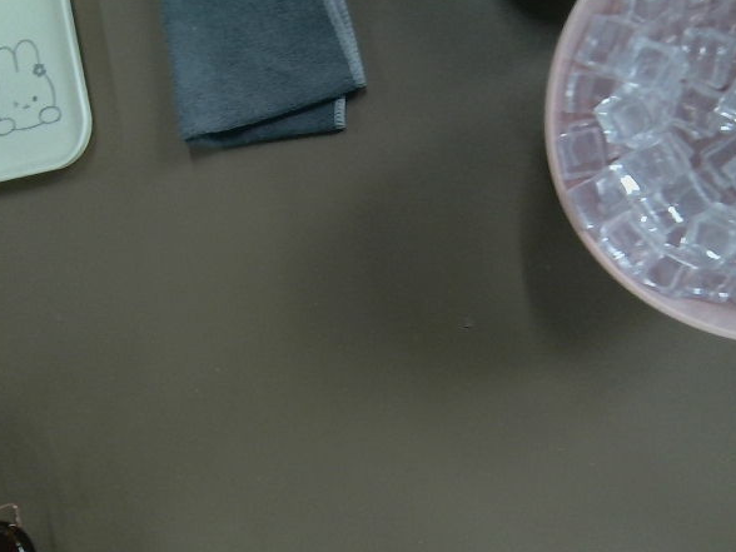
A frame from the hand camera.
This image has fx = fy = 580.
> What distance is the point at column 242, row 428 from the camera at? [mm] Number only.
411
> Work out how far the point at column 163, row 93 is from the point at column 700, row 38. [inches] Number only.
13.0
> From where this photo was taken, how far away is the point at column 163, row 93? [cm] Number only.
40.5
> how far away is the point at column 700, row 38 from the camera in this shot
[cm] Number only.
28.7
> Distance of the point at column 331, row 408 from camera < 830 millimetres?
yes
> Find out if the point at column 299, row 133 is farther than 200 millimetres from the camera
yes
